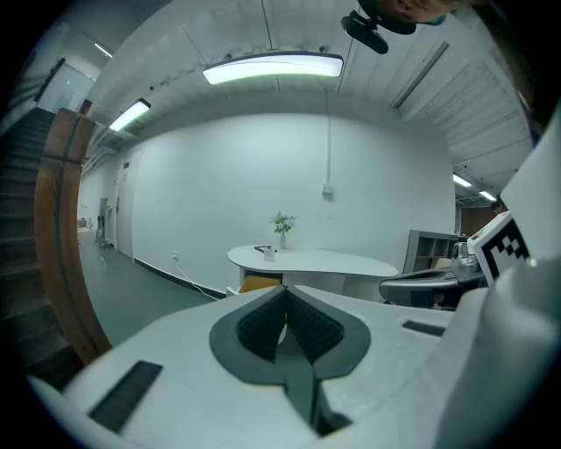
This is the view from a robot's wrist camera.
* **the surface at (372, 222) depth from viewpoint (millimetres):** 1179
* **camera range to the surface at (326, 217) (millimetres):** 1218
* **shallower of the surface at (387, 210) and the drawer @ (259, 283):** drawer @ (259, 283)
* **nearer to lens (the surface at (368, 260) / the surface at (174, 149)):** surface at (368, 260)
* **the desk @ (316, 260) observed depth (millimetres):** 874
* **the surface at (180, 234) observed depth (millimetres):** 1354
* **the surface at (347, 168) depth (from camera) (millimetres):** 1190
